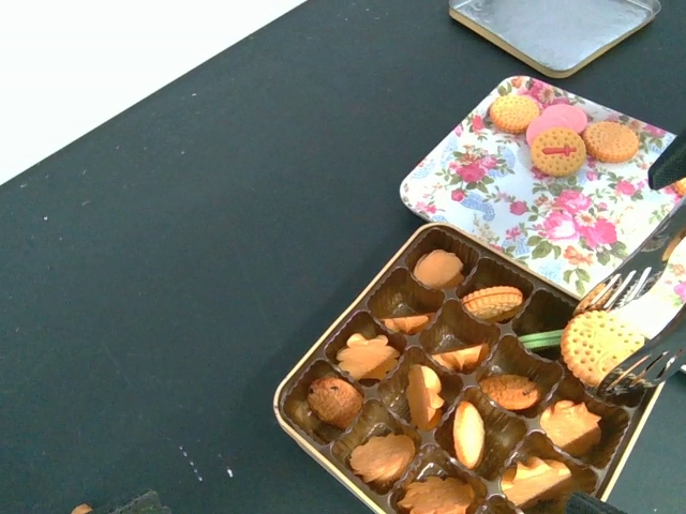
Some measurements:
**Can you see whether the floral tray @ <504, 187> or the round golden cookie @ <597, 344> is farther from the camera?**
The floral tray

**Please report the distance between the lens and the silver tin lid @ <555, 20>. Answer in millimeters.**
538 mm

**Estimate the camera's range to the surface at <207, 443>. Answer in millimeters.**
329 mm

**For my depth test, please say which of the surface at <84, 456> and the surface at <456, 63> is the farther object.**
The surface at <456, 63>

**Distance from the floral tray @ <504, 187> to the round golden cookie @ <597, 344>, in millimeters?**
199 mm

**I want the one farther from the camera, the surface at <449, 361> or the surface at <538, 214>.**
The surface at <538, 214>

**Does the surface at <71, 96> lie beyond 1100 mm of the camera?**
No

